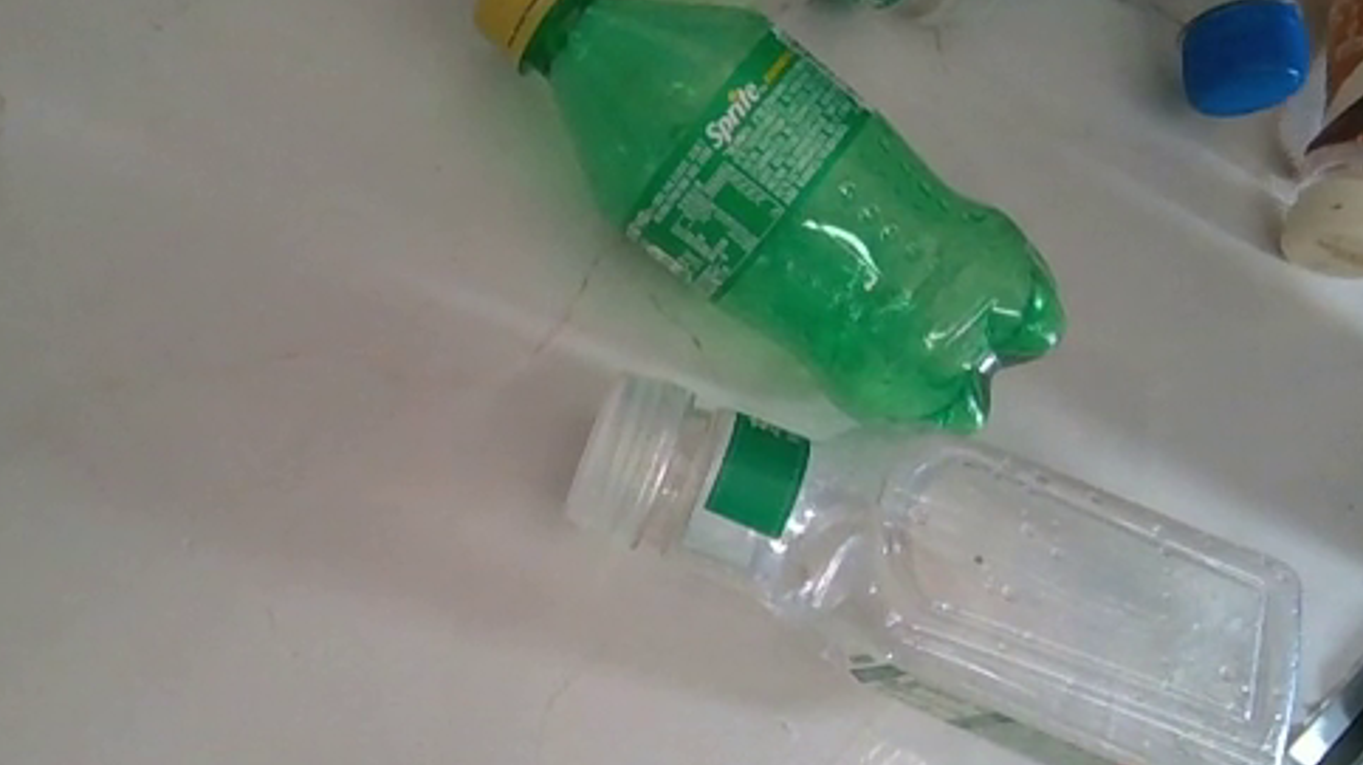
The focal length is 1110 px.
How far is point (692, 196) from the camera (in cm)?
25.6
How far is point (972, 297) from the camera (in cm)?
25.8
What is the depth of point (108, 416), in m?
0.27
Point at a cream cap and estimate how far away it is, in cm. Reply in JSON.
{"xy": [1358, 215], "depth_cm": 32.9}
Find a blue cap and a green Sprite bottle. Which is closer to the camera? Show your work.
Blue cap: pixel (1248, 55), depth ≈ 31.3 cm
Green Sprite bottle: pixel (825, 215), depth ≈ 25.3 cm
Comparison: 25.3 < 31.3
Closer to the camera: green Sprite bottle
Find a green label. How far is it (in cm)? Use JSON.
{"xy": [757, 475], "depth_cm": 25.0}
